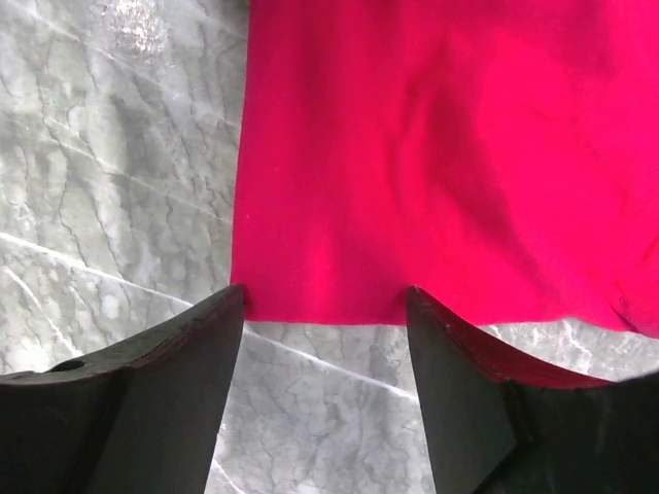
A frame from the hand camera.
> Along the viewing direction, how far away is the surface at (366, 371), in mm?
about 187mm
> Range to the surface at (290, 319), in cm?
about 16.5cm
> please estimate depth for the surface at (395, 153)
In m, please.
about 0.150m
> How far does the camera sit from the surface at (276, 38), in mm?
about 134mm
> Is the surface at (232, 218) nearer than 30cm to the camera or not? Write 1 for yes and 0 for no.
1
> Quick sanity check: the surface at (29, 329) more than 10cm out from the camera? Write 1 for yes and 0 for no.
1
